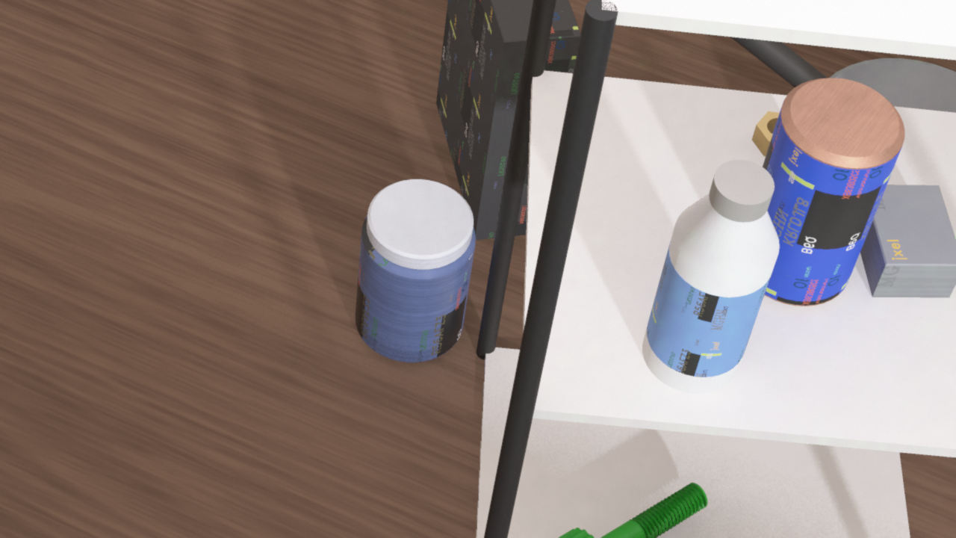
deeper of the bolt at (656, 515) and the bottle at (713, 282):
the bolt
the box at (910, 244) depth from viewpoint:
104cm
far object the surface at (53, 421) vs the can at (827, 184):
the surface at (53, 421)
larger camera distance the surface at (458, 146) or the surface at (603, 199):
the surface at (458, 146)
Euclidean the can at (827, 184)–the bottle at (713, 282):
9cm
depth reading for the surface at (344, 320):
137cm
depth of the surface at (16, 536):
123cm
